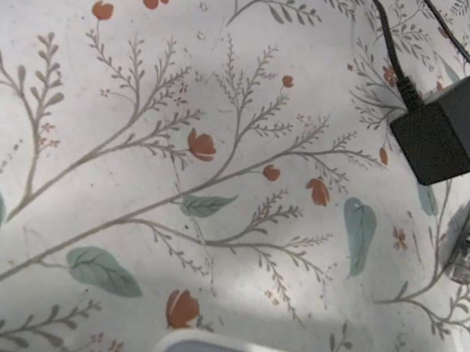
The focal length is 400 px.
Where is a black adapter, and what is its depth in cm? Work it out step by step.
Position in the image: (447, 132)
Opposite edges: (431, 98), (469, 170)
Size in the image = √((469 - 431)² + (170 - 98)²) = 81 px
True size ≈ 3.5 cm
Distance = focal length × true size / size in the image = 400 × 3.5 / 81 = 17.3 cm
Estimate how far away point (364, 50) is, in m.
0.210
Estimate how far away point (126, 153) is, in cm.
12.6
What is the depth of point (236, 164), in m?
0.146
